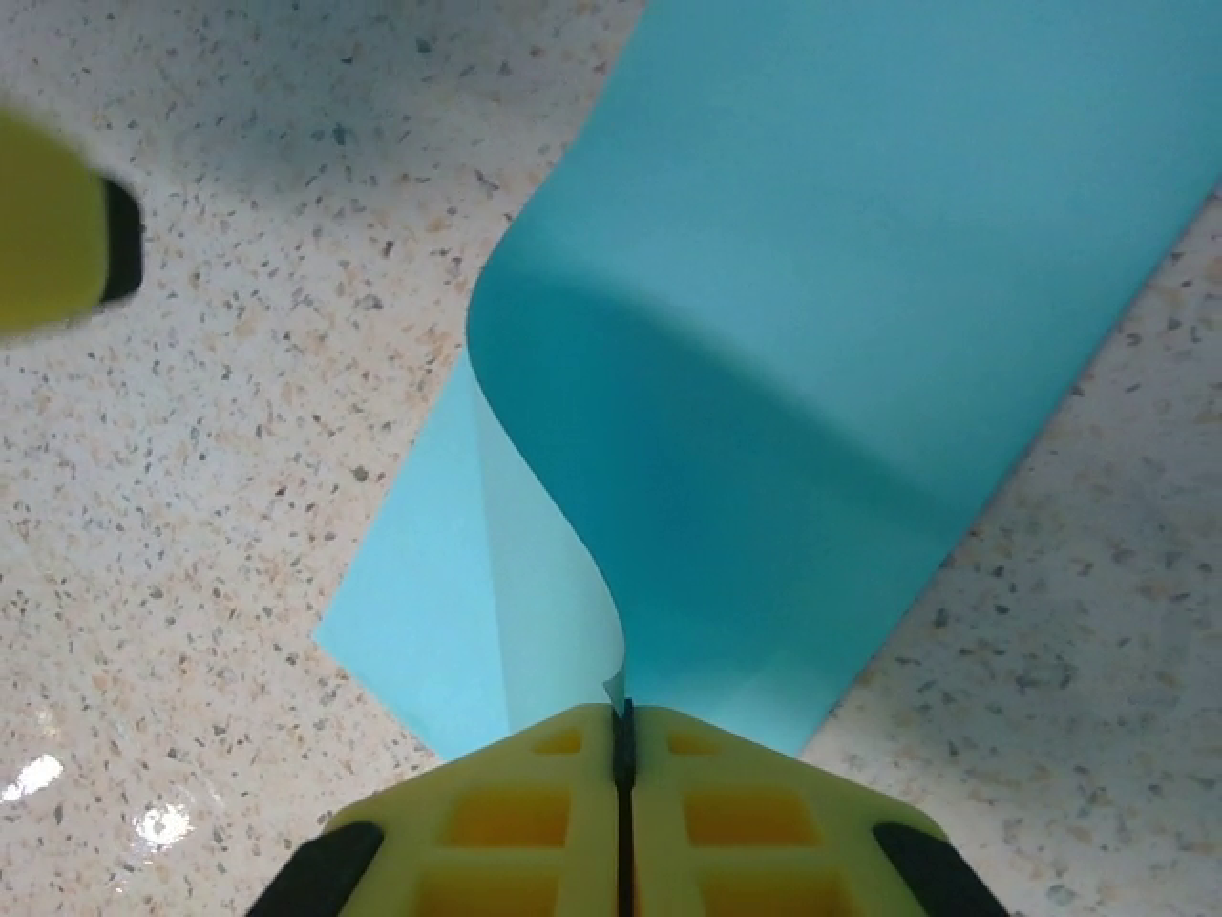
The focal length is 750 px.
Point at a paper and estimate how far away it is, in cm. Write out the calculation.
Pixel: (833, 243)
Opposite edges: (550, 176), (989, 493)
Apparent span = √((989 − 550)² + (493 − 176)²) = 541 px
Physical span ≈ 9.7 cm
Distance from the camera = focal length × physical span ÷ apparent span = 750 × 9.7 ÷ 541 = 13.4 cm
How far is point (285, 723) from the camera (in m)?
0.170
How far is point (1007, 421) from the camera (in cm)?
11.5
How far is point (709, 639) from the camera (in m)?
0.133
